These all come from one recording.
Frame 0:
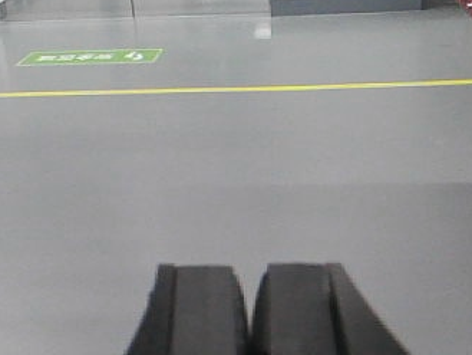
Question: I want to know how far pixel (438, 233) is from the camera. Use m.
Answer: ~1.88 m

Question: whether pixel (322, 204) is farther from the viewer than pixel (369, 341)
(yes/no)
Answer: yes

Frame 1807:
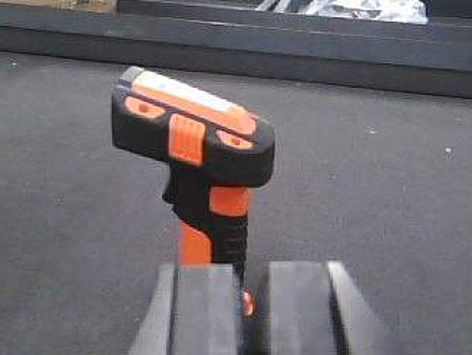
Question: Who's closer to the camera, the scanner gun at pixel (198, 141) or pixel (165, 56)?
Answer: the scanner gun at pixel (198, 141)

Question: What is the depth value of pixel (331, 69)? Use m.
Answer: ~1.03 m

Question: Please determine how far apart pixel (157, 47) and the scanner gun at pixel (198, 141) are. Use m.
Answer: ~0.69 m

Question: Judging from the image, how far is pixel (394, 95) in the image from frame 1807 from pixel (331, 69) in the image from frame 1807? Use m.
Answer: ~0.10 m

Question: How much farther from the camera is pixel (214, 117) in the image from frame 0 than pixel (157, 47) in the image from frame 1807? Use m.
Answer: 1.70 m

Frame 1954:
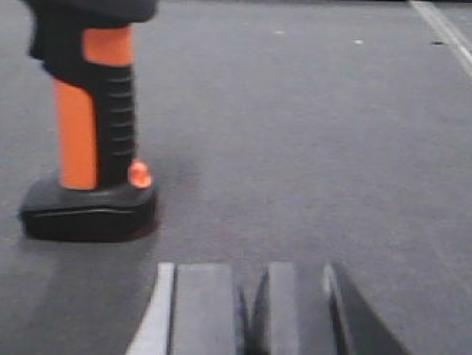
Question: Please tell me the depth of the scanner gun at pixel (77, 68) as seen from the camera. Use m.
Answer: ~0.37 m

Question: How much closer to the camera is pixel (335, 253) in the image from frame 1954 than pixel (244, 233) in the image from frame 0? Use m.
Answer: 1.54 m

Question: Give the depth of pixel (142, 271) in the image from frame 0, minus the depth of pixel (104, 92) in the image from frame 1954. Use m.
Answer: 1.43 m

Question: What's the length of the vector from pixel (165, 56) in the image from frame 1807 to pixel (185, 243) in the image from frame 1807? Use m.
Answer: ~0.66 m

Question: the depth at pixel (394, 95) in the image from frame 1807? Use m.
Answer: ~1.01 m

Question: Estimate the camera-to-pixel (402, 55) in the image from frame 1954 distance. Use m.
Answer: ~0.74 m

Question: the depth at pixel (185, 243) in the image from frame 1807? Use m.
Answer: ~0.46 m

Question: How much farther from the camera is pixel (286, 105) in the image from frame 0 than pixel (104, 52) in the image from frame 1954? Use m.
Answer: 2.45 m

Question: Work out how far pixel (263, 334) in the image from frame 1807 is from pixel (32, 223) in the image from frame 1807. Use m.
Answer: ~0.57 m

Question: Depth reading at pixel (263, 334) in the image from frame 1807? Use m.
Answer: ~0.10 m

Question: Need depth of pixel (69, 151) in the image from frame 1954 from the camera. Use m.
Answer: ~0.40 m

